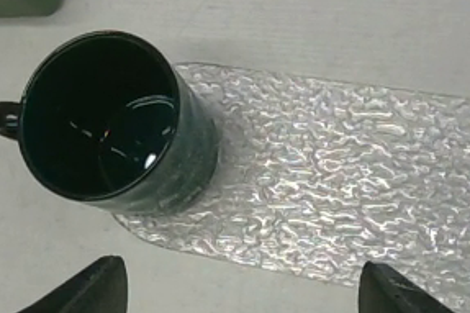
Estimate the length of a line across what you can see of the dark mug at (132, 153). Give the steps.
Real size ≈ 10.8 cm
Edge pixels: (46, 58), (181, 207)
Apparent size = √((181 - 46)² + (207 - 58)²) = 201 px
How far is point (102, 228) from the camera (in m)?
0.407
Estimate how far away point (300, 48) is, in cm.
39.5
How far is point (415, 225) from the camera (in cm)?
36.1
